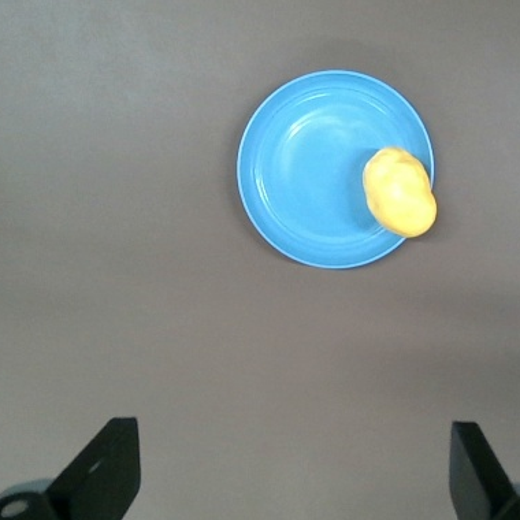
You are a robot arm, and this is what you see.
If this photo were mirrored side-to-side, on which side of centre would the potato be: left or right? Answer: Left
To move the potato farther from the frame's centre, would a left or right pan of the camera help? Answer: Left
